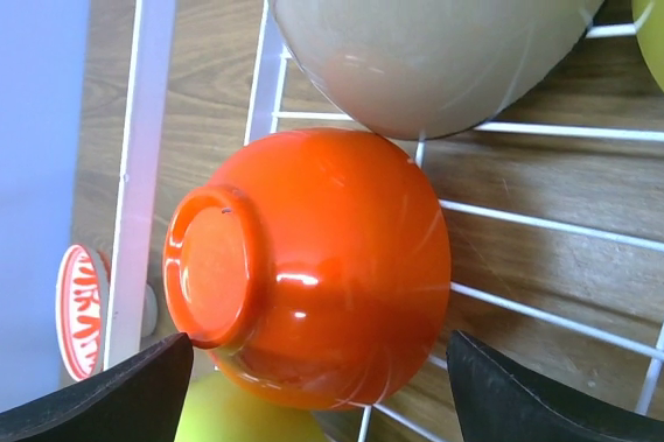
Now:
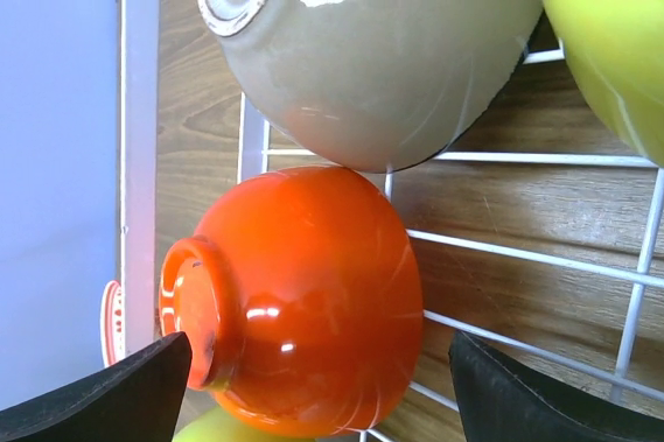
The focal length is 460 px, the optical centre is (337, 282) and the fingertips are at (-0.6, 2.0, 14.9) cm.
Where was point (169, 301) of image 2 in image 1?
[176, 252]
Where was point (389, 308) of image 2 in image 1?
[417, 277]
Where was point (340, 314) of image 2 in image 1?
[370, 280]
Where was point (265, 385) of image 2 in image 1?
[279, 350]
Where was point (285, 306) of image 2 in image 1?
[317, 266]
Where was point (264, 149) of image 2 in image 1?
[275, 111]
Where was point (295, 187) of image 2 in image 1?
[325, 146]
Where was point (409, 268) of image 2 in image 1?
[438, 239]
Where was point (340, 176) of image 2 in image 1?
[368, 140]
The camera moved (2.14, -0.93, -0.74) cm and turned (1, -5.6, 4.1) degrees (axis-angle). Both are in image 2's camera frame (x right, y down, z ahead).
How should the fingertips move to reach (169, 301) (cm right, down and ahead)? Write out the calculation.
Same point in image 1: (176, 252)
Lens distortion: small
Corrected for the turn = (176, 252) rotated by (-1, 5.6, -4.1) degrees = (224, 270)
Parallax in x = 224 − 169 = 55 px
Pixels from centre = 224 − 337 = -113 px
Depth = (focal length × move right − pixels from centre × move ahead) ÷ parallax = (460 × 2.14 − (-113) × (-0.74)) ÷ 55 = (984.4 − 83.62) ÷ 55 = 900.78 ÷ 55 = 16.4 cm
Right of the camera = (x − centre x) × depth ÷ focal length = (169 − 337) × 16.4 ÷ 460 = -6.0 cm
Down from the camera = (y − centre y) × depth ÷ focal length = (301 − 282) × 16.4 ÷ 460 = 0.7 cm
From the fingertips = (right, down, depth) − fingertips = (-6.0, 0.7, 16.4) − (-0.6, 2.0, 14.9) = (-5.4, -1.3, 1.5) cm
Between the fingers? no
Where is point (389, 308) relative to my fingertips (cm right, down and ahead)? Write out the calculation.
Same point in image 1: (417, 277)
Lens distortion: small
Corrected for the turn = (417, 277) rotated by (-1, 5.6, -4.1) degrees = (464, 278)
Parallax in x = 464 − 389 = 75 px
Pixels from centre = 464 − 337 = 127 px
Depth = (focal length × move right − pixels from centre × move ahead) ÷ parallax = (460 × 2.14 − 127 × (-0.74)) ÷ 75 = (984.4 − (-93.98)) ÷ 75 = 1078.38 ÷ 75 = 14.4 cm
Right of the camera = (x − centre x) × depth ÷ focal length = (389 − 337) × 14.4 ÷ 460 = 1.6 cm
Down from the camera = (y − centre y) × depth ÷ focal length = (308 − 282) × 14.4 ÷ 460 = 0.8 cm
From the fingertips = (right, down, depth) − fingertips = (1.6, 0.8, 14.4) − (-0.6, 2.0, 14.9) = (2.2, -1.2, -0.5) cm
Between the fingers? maybe
